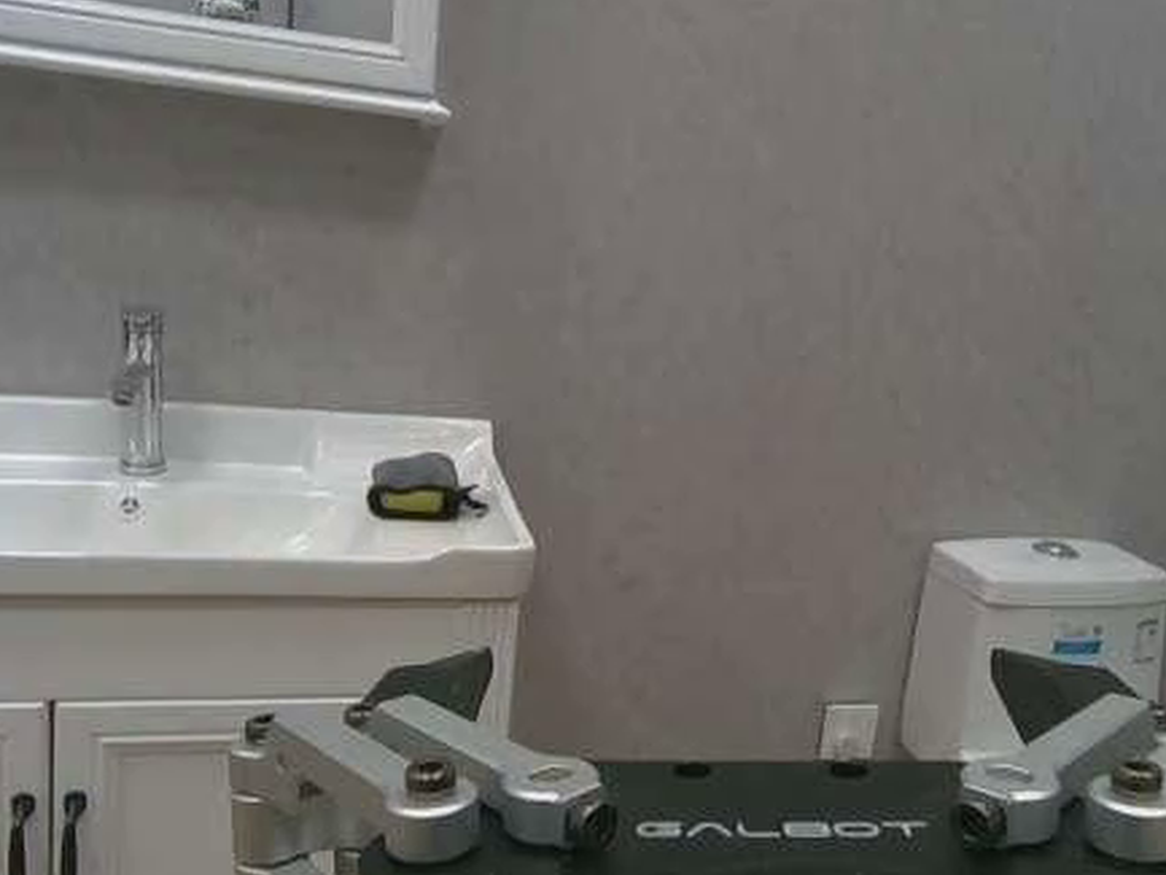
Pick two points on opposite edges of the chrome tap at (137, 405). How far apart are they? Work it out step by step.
Real size: about 19.8 cm
Edges: (136, 305), (139, 475)
Size in the image = sqrt((139 - 136)^2 + (475 - 305)^2) = 170 px
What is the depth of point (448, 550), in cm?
94.0
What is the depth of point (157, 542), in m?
1.103
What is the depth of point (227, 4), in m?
1.132
